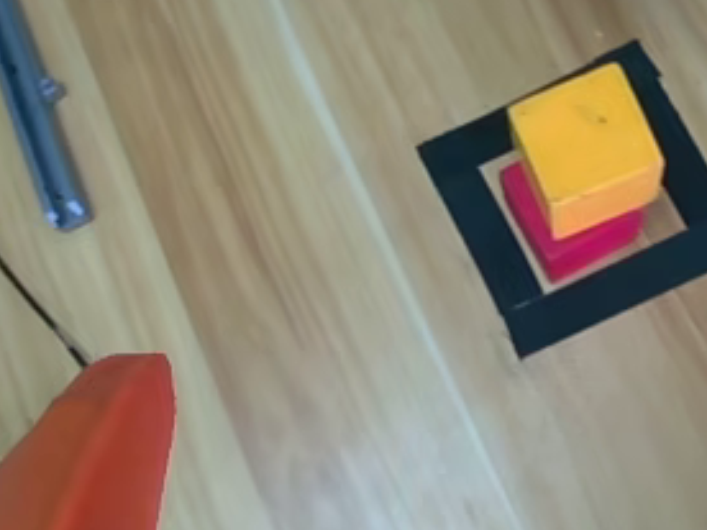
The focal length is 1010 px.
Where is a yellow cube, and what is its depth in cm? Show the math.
Location: (590, 154)
Opposite edges: (561, 85), (616, 215)
Size in the image = √((616 - 561)² + (215 - 85)²) = 141 px
True size ≈ 4.8 cm
Distance from the camera = focal length × true size / size in the image = 1010 × 4.8 / 141 = 34.4 cm
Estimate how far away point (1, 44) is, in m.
0.455
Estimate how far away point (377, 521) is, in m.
0.400
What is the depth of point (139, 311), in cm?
43.3
